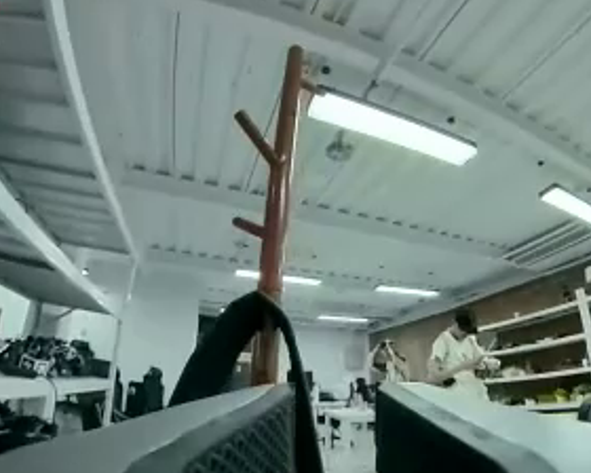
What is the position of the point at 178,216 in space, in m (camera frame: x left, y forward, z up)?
(1.400, 3.723, 0.235)

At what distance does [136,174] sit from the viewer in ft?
9.748

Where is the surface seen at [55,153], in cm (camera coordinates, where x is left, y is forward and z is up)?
(97.6, 112.7, 33.0)

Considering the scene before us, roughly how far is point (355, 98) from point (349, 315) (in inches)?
164.17

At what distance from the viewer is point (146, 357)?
201.16 inches

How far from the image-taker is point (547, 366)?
3.545 metres

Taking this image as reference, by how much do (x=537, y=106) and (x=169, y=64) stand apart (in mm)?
2639

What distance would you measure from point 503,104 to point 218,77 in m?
2.005

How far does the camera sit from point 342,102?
1.662 meters

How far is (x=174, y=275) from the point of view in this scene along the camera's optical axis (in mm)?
5652

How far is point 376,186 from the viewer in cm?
299.9

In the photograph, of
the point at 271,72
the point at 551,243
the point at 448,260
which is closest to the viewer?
the point at 271,72

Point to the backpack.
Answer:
[233, 341]

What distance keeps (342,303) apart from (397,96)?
12.806 feet

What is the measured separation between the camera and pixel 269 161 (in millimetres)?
458

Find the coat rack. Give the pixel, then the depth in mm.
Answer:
[281,169], 451 mm

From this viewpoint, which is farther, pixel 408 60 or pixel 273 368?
pixel 408 60

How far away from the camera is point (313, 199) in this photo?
3272mm

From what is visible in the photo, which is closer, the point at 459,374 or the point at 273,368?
the point at 273,368
